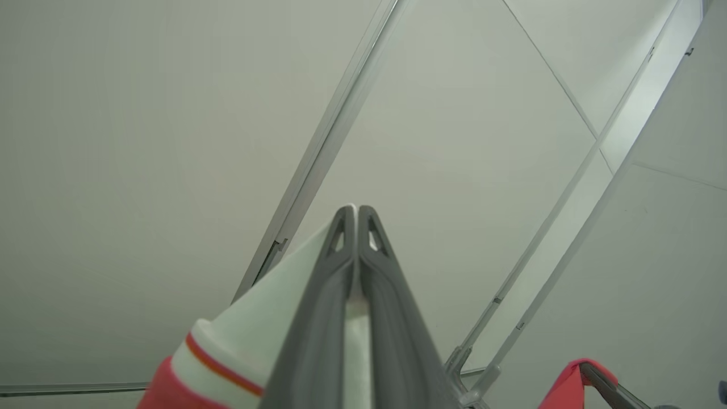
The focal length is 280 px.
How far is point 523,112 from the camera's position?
0.844 m

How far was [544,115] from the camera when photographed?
89.4cm

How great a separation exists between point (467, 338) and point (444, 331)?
200 mm

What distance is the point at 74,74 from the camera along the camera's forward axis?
0.372 m

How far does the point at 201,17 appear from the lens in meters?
0.422

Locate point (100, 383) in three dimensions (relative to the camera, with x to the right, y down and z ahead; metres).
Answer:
(-0.539, 0.386, 0.540)

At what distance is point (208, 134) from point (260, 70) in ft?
0.470

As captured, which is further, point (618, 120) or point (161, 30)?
point (618, 120)

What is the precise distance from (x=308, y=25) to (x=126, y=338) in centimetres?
70.0

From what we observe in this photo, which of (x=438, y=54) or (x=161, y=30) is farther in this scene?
(x=438, y=54)

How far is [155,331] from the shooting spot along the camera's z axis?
0.559 meters

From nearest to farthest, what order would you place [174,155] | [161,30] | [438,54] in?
[161,30], [174,155], [438,54]

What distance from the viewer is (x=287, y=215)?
61.2cm

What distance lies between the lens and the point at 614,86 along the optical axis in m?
1.048

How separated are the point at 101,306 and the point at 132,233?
159mm

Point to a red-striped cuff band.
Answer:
[216, 363]

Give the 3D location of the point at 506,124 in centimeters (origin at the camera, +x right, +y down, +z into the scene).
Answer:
(43.0, -21.5, 82.6)

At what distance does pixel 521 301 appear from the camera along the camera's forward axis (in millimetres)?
1156
